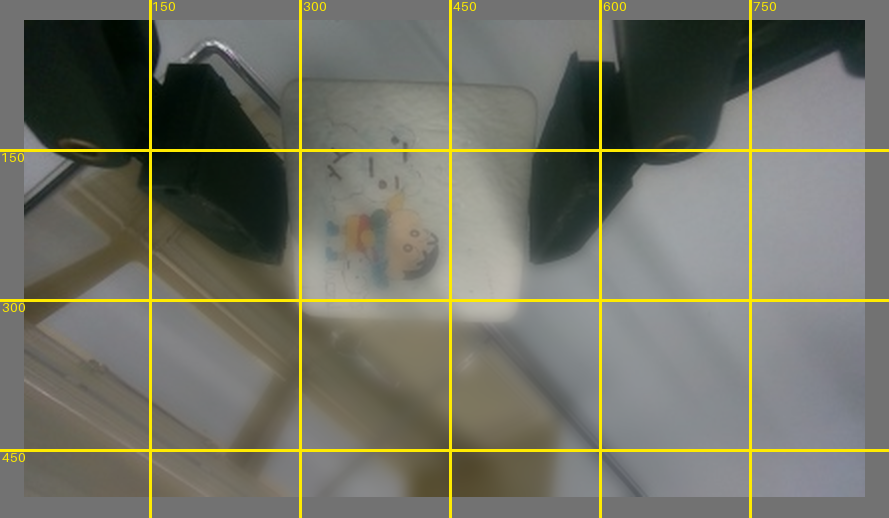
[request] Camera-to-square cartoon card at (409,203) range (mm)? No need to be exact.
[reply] approximately 87 mm
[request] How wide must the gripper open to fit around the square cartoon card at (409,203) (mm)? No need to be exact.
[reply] approximately 49 mm
